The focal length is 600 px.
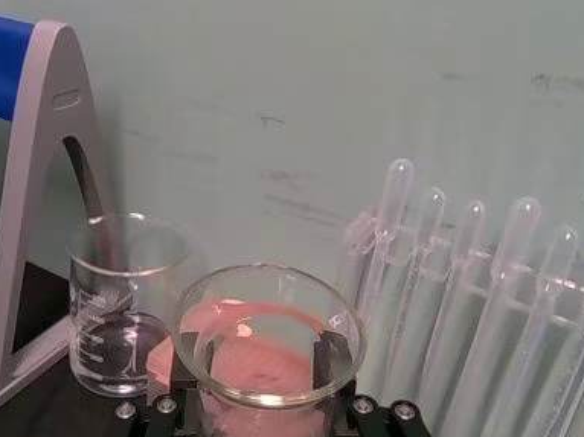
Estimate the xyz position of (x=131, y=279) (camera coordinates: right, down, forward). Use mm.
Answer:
(-112, 42, 414)

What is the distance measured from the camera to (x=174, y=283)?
44.4 cm

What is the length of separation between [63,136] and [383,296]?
0.256 m

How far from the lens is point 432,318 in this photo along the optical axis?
1.431 ft

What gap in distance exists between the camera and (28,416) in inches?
17.01

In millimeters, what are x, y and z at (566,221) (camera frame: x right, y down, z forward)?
(162, 1, 375)

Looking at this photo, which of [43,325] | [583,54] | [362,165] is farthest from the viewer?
[43,325]

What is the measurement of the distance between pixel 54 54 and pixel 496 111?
28.1cm

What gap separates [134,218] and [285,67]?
0.178m

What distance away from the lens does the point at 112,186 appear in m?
0.523

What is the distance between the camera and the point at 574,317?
1.279ft

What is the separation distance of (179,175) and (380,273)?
18.0cm

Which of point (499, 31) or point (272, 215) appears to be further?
point (272, 215)

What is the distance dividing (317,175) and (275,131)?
0.045m

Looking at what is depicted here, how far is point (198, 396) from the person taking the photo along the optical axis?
0.145 m

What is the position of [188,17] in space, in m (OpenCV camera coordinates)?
(-0.077, -0.149, 0.430)

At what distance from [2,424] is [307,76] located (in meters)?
0.327

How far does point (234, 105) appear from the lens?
0.442m

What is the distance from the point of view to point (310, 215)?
450 mm

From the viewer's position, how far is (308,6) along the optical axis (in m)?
0.390

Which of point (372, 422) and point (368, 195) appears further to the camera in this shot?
point (368, 195)

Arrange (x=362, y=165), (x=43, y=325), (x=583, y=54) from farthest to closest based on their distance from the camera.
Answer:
(x=43, y=325) → (x=362, y=165) → (x=583, y=54)

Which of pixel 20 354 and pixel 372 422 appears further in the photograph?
pixel 20 354
